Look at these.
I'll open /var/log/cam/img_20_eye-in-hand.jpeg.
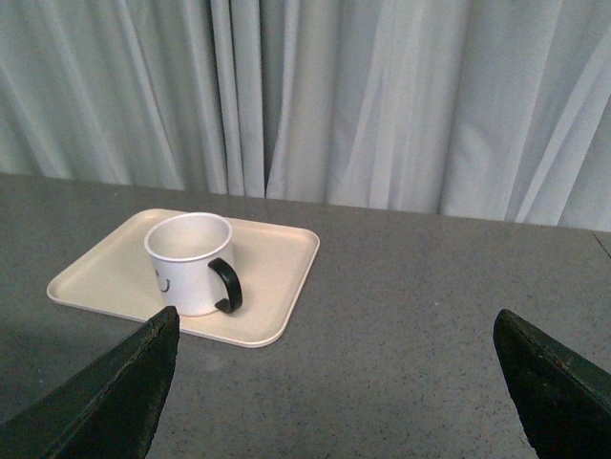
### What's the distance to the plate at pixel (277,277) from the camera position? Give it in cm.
50.3 cm

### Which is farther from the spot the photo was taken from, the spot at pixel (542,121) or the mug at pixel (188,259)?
the spot at pixel (542,121)

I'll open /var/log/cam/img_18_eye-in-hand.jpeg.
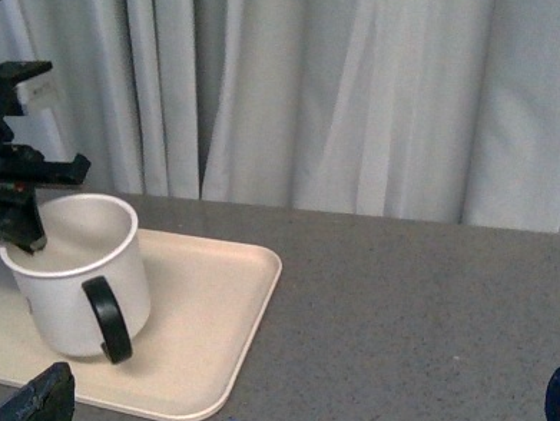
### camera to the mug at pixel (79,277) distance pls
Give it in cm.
37.8 cm

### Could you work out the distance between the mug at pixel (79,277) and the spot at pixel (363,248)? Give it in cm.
32.1 cm

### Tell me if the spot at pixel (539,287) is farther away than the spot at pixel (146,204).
no

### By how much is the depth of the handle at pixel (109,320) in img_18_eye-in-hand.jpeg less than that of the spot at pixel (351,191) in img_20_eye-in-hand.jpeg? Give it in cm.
26.9 cm

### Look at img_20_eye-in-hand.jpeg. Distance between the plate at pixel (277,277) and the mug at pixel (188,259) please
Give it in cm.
14.1 cm

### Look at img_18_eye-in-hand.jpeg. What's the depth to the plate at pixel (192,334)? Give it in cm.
47.5 cm

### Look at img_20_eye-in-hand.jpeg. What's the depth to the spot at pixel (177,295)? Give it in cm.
42.6 cm

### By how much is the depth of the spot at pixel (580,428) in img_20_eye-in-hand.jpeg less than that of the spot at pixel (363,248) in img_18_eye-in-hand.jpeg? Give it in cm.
53.7 cm

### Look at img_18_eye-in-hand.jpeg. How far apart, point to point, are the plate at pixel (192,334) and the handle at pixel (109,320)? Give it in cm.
11.1 cm

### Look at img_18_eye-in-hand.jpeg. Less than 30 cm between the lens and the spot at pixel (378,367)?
no

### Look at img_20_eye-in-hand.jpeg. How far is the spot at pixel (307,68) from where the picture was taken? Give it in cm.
56.5 cm

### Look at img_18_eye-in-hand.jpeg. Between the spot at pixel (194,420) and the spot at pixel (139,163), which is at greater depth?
the spot at pixel (139,163)

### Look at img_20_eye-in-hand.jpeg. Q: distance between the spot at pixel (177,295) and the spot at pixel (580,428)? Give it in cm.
40.7 cm

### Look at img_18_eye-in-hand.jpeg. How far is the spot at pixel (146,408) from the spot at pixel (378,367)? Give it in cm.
18.1 cm

